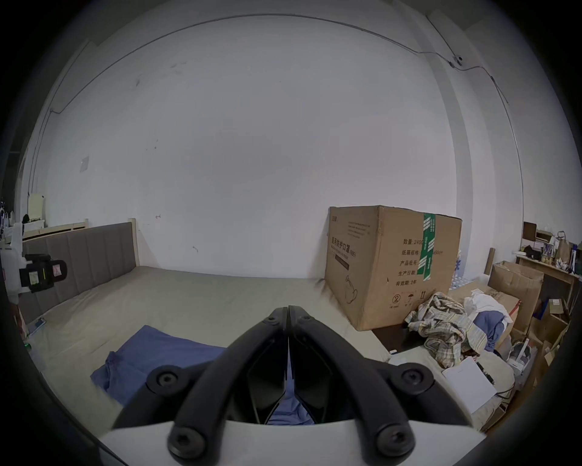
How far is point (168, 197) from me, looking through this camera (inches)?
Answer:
40.9 in
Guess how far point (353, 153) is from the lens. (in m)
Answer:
1.080 m
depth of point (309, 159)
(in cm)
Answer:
107.2 cm
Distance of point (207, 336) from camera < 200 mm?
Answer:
no
